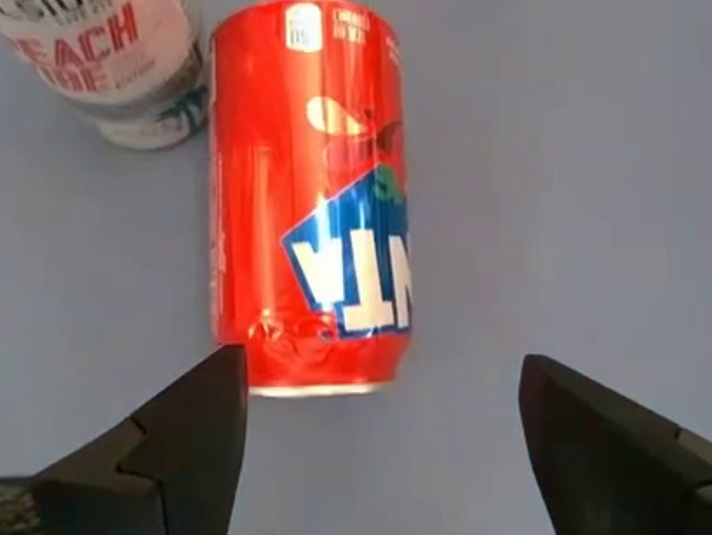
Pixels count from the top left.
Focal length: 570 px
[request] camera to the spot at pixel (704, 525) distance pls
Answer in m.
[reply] 0.062
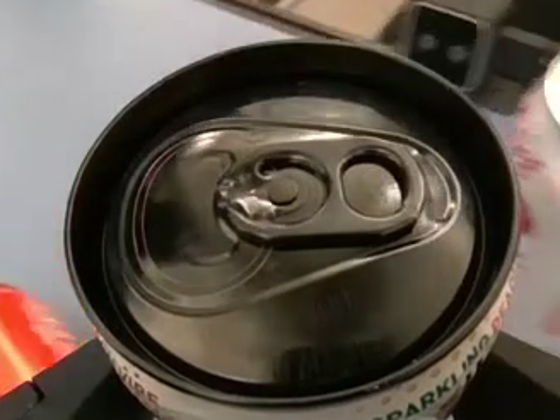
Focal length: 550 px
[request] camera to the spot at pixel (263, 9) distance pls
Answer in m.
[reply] 0.403
